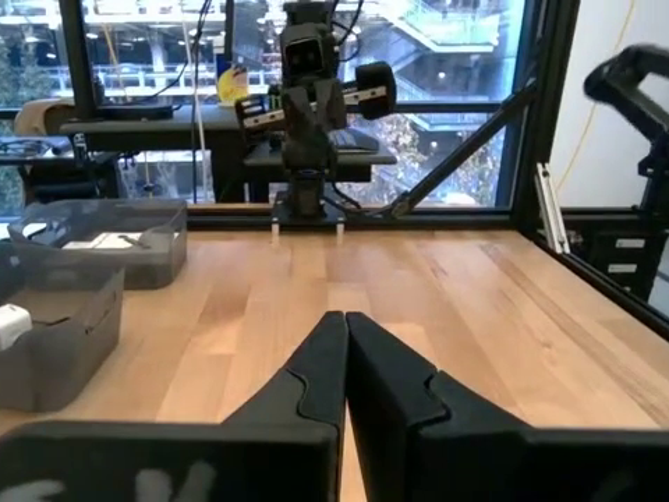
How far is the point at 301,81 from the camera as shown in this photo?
20.16 inches

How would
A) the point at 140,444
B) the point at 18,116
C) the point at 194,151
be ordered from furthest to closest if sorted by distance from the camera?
the point at 18,116 > the point at 194,151 > the point at 140,444

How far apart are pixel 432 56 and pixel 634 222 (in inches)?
84.71

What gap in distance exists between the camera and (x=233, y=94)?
1.411m

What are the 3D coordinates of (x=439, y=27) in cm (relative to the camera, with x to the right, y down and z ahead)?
(58.1, -124.7, 257.6)

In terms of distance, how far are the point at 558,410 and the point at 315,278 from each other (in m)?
0.307

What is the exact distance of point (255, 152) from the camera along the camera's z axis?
1074 millimetres

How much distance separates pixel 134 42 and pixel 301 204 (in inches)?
107.33

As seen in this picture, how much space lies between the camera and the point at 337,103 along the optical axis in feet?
1.681

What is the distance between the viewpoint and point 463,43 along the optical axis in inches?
103.16

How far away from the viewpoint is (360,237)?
729 millimetres

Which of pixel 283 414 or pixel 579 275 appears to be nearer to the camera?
pixel 283 414

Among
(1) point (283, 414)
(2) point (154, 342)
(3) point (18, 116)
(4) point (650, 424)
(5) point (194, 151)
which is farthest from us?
(3) point (18, 116)

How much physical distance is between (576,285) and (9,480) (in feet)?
2.082

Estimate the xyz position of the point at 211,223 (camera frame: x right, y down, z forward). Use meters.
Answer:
(-0.209, -0.046, 0.748)

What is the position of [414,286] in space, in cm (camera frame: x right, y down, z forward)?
(9.7, 4.4, 56.4)

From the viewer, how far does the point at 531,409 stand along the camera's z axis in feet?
1.176

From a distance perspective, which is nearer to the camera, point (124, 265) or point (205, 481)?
point (205, 481)

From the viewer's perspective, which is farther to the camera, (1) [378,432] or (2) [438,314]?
(2) [438,314]

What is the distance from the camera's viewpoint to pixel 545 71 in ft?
2.267

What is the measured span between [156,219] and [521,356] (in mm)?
510

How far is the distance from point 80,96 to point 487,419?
1271 millimetres

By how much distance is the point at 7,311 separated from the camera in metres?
0.378
